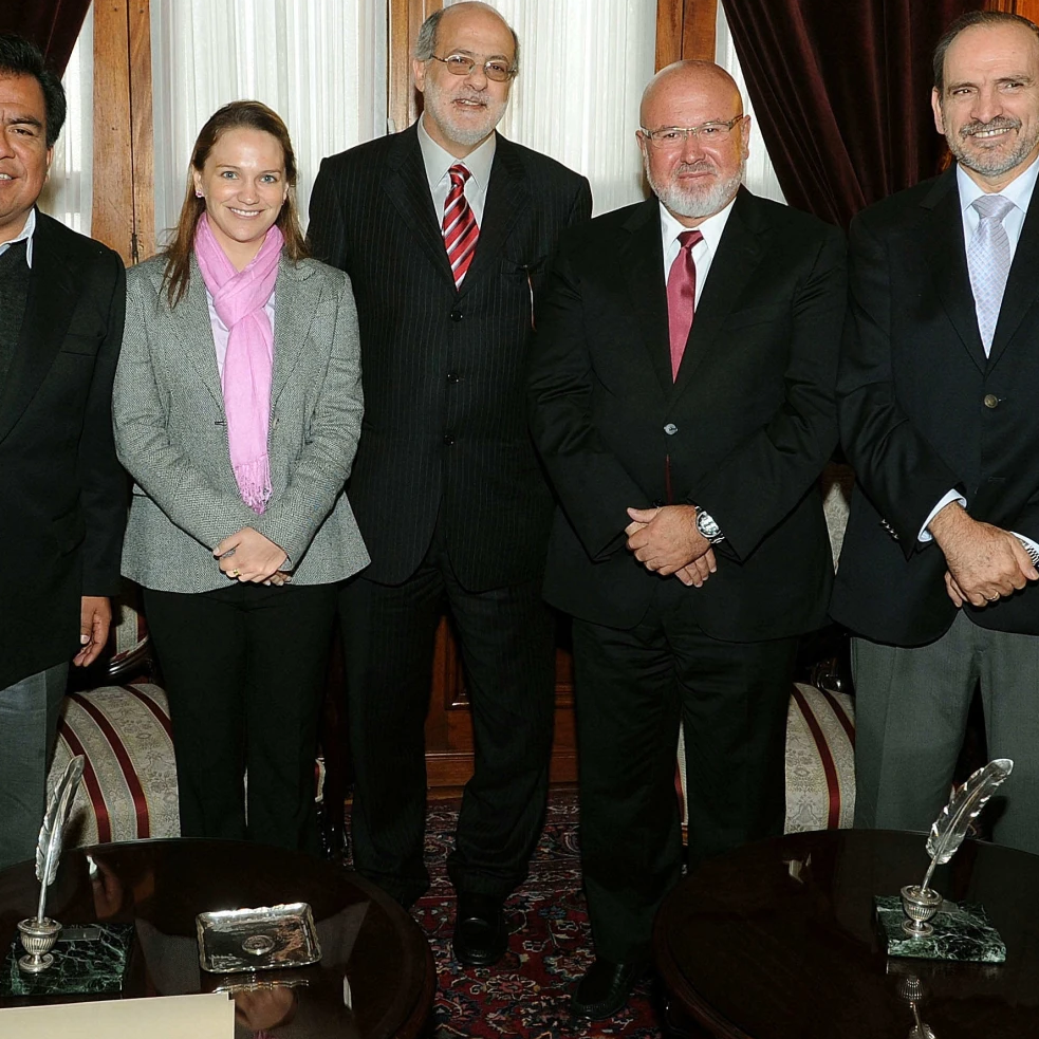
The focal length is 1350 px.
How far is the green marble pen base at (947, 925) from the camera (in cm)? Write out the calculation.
Opposite edges: (880, 926), (1000, 936)
Physical span ≈ 17.3 cm
Apparent span = √((1000 − 880)² + (936 − 926)²) = 120 px
Distance from the camera = focal length × physical span / apparent span = 1350 × 17.3 / 120 = 194.6 cm
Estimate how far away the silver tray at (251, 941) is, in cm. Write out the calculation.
Opposite edges: (198, 945), (315, 932)
Physical span ≈ 17.0 cm
Apparent span = √((315 − 198)² + (945 − 932)²) = 118 px
Distance from the camera = focal length × physical span / apparent span = 1350 × 17.0 / 118 = 194.5 cm
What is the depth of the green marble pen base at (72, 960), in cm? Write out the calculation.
Opposite edges: (3, 963), (126, 959)
Physical span ≈ 16.9 cm
Apparent span = √((126 − 3)² + (963 − 959)²) = 123 px
Distance from the camera = focal length × physical span / apparent span = 1350 × 16.9 / 123 = 185.5 cm
